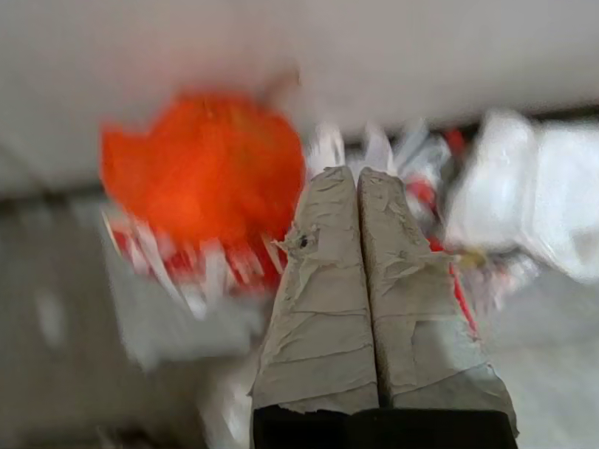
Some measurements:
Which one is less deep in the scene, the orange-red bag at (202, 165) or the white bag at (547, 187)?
The closer one is the orange-red bag.
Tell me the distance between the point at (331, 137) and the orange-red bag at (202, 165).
Best guess: 29.0 centimeters.
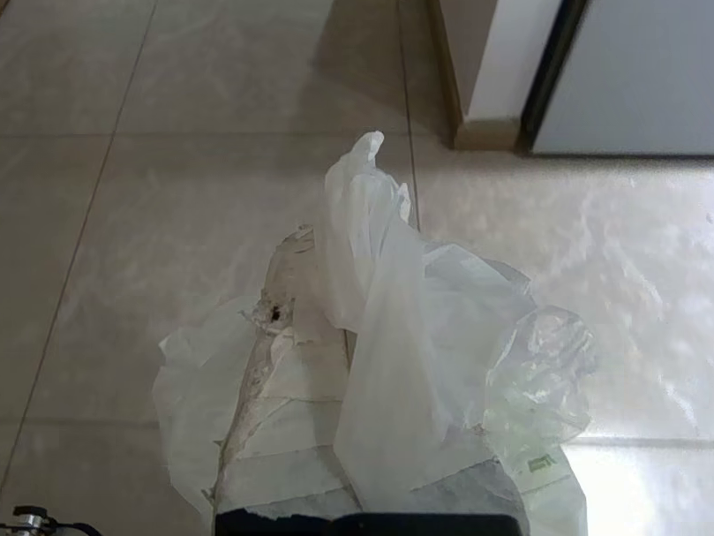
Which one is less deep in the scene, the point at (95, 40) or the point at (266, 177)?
The closer one is the point at (266, 177).
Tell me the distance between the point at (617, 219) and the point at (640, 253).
Best guess: 7.5 centimeters.
